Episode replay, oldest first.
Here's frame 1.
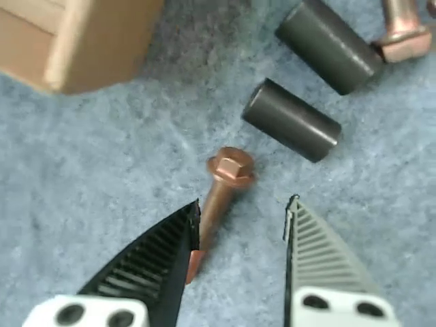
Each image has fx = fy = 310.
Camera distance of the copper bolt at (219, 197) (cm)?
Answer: It's about 13.0 cm away.
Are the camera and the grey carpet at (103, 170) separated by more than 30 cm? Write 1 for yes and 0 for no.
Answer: 0
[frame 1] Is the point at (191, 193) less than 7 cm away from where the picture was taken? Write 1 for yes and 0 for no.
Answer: 0
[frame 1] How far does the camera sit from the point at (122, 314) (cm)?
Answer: About 7.2 cm.
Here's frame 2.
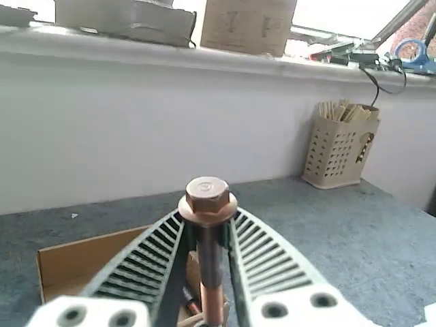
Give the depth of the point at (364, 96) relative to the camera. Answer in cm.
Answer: The camera is 72.4 cm from the point at (364, 96).
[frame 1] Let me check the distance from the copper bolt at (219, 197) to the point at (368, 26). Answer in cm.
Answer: I get 8.5 cm.
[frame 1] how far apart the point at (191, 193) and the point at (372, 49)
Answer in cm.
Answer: Estimated: 9.1 cm.
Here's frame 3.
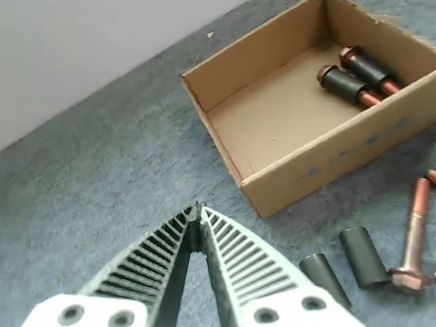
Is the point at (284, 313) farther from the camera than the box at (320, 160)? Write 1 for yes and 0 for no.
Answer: 0
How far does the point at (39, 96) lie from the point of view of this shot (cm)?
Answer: Estimated at 44.2 cm.
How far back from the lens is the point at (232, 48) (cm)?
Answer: Somewhere near 28.7 cm.
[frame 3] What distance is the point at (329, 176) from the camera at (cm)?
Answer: I'd say 22.2 cm.
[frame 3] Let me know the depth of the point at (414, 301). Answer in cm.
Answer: Around 17.1 cm.
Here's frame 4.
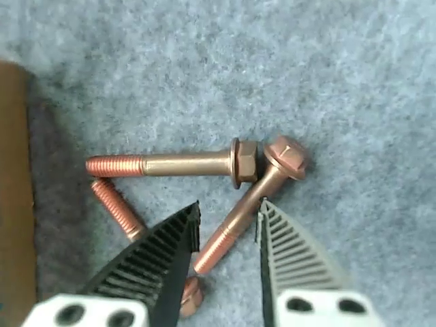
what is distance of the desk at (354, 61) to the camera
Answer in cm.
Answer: The desk at (354, 61) sits about 11.4 cm away.
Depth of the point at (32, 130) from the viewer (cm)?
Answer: 14.0 cm, roughly.
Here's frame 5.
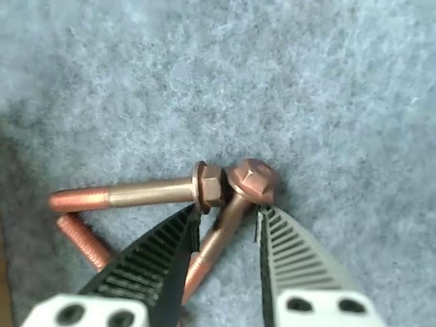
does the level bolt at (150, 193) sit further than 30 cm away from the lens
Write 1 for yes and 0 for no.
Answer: 0
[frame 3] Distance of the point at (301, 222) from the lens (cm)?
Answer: 22.3 cm or so.
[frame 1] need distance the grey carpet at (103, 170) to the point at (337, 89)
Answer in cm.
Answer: Close to 10.5 cm.
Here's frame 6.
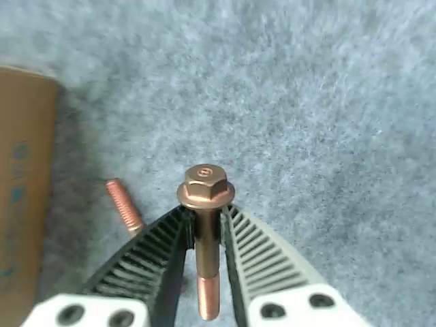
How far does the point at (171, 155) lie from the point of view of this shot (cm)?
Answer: It's roughly 16.6 cm from the lens.
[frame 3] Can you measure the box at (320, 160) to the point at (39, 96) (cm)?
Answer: The distance is about 41.3 cm.
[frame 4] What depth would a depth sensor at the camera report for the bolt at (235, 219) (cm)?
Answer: Roughly 13.0 cm.
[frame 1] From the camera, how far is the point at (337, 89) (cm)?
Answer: That's 10.9 cm.
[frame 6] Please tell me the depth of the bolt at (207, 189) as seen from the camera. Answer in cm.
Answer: Close to 10.6 cm.
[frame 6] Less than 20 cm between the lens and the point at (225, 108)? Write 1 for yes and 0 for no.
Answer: 1
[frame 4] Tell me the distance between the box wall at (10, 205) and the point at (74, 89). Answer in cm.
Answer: Just about 5.8 cm.
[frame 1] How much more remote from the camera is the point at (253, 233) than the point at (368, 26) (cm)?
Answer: The point at (253, 233) sits 3.5 cm further back.
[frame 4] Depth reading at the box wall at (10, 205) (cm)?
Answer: Depth: 13.5 cm.
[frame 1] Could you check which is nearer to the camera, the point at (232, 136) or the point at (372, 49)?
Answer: That would be the point at (372, 49).
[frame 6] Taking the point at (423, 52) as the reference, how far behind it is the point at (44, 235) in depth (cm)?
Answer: Around 5.0 cm, I think.
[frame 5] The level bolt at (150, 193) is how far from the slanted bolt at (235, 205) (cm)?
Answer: Close to 3.3 cm.
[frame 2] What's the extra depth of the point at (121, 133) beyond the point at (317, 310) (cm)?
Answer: I'd say 41.4 cm.
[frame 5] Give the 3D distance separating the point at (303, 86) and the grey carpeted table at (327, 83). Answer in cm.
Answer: Roughly 0.8 cm.
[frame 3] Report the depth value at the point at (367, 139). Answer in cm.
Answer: It's 20.5 cm away.
